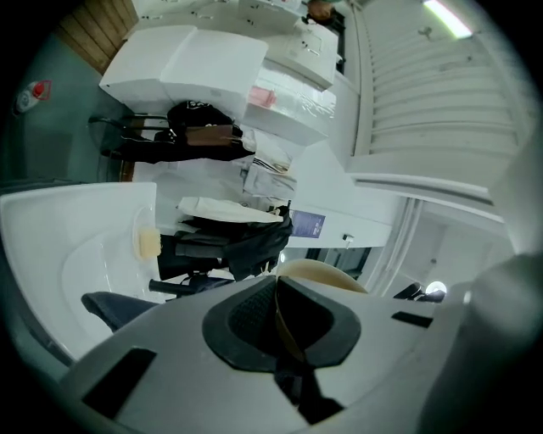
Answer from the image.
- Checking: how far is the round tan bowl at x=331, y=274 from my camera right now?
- 0.13 m
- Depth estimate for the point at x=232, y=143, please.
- 0.74 m
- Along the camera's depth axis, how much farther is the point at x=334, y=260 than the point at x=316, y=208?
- 1.13 m
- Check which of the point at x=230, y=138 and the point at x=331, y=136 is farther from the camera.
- the point at x=331, y=136
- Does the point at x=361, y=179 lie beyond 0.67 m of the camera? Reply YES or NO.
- YES
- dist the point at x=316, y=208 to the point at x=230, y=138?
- 1.13 m
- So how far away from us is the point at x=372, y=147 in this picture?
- 1.37 m
